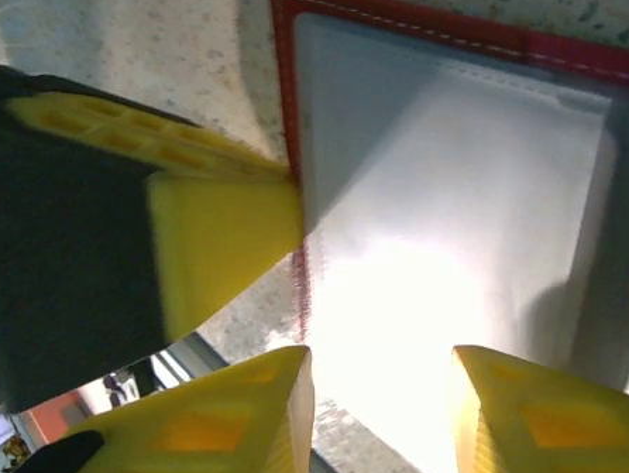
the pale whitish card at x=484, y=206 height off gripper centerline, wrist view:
Up 2.7 centimeters.
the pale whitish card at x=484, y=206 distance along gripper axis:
0.9 centimeters.
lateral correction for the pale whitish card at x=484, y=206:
Right.
